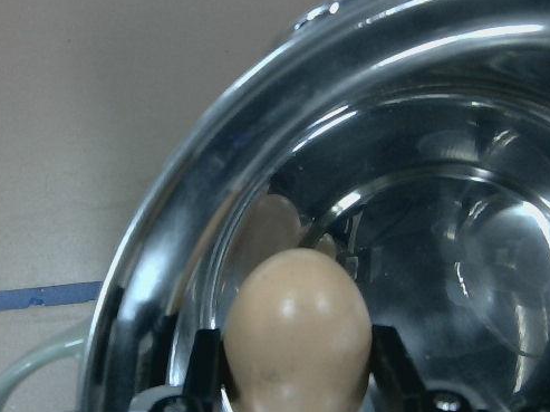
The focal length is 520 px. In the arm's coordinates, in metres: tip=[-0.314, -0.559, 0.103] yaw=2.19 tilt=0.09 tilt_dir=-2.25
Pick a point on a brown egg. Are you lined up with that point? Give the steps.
Brown egg: pixel (297, 332)
Where the gripper would land: (294, 360)
Gap right in the picture ≈ 0.000 m
Gap up in the picture ≈ 0.016 m
Picture right, in the arm's axes = (cos(yaw), sin(yaw)) = (cos(2.19), sin(2.19)) = (-0.580, 0.814)
Picture up, in the arm's axes = (-sin(yaw), cos(yaw)) = (-0.814, -0.580)
Move = gap right × picture right + gap up × picture up = 0.000 × (-0.580, 0.814) + 0.016 × (-0.814, -0.580) = (-0.013, -0.009) m
Goal = tip + move = (-0.314, -0.559) + (-0.013, -0.009) = (-0.327, -0.568) m
Distance to move = √((-0.013)² + (-0.009)²) = 0.016 m
Lined up (within 0.02 m)? 0.016 < 0.02, so yes
